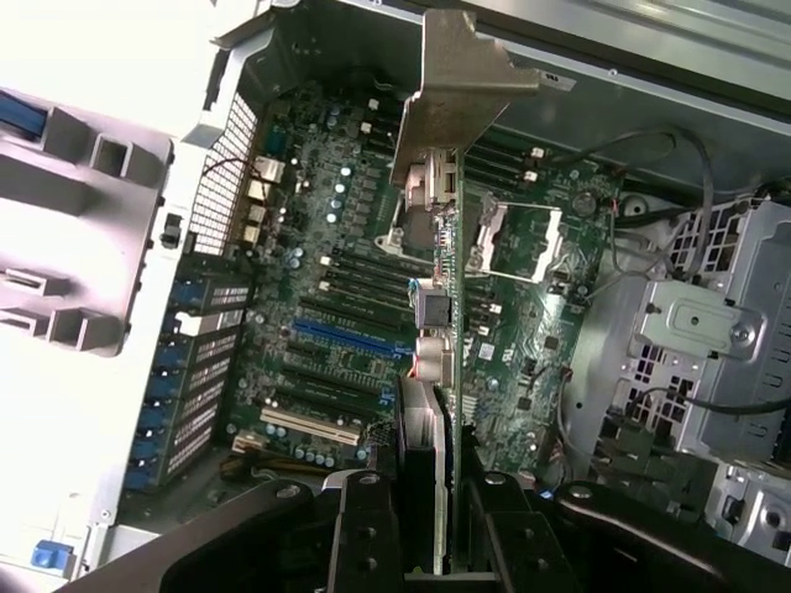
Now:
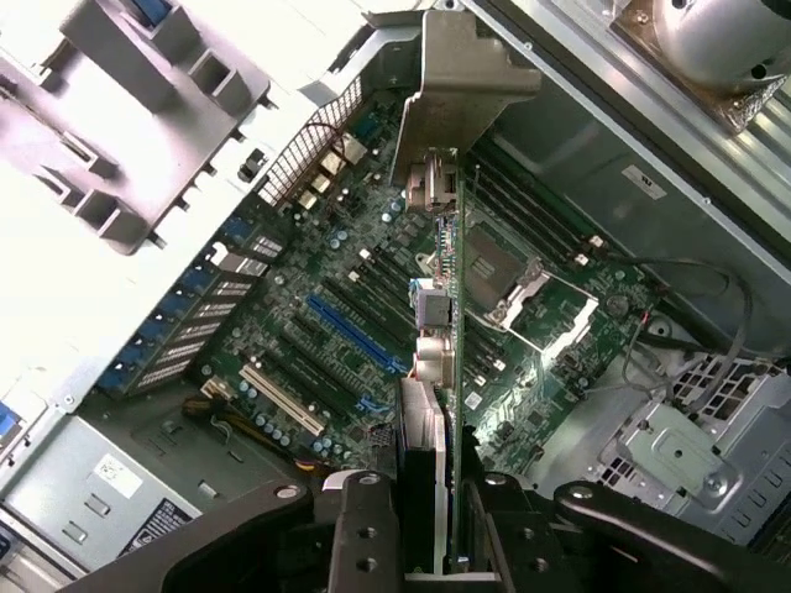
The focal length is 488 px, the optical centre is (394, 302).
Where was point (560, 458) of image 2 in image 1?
[593, 368]
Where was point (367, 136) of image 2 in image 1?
[281, 150]
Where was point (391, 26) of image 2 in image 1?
[244, 41]
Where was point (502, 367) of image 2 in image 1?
[499, 309]
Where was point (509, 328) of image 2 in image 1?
[490, 270]
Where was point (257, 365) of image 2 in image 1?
[274, 404]
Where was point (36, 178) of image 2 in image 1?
[2, 323]
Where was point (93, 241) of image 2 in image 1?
[75, 357]
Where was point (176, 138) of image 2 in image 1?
[110, 229]
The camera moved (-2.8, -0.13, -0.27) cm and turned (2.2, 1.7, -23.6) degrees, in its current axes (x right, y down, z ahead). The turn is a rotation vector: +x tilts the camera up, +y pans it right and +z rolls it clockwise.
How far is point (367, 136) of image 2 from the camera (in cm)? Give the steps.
Same point in image 1: (281, 150)
Lens distortion: small
Corrected for the turn = (281, 150) rotated by (-2.2, -1.7, 23.6) degrees = (334, 134)
Disparity in x = 334 − 367 = -33 px
Pixels from centre = 334 − 394 = -60 px
Depth = (focal length × move right − pixels from centre × move ahead) ÷ disparity = (488 × (-2.8) − (-60) × (-0.27)) ÷ (-33) = (-1366.4 − 16.2) ÷ (-33) = -1382.6 ÷ (-33) = 41.9 cm
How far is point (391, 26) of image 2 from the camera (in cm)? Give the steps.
Same point in image 1: (244, 41)
Lens distortion: small
Corrected for the turn = (244, 41) rotated by (-2.2, -1.7, 23.6) degrees = (344, 23)
Disparity in x = 344 − 391 = -47 px
Pixels from centre = 344 − 394 = -50 px
Depth = (focal length × move right − pixels from centre × move ahead) ÷ disparity = (488 × (-2.8) − (-50) × (-0.27)) ÷ (-47) = (-1366.4 − 13.5) ÷ (-47) = -1379.9 ÷ (-47) = 29.4 cm
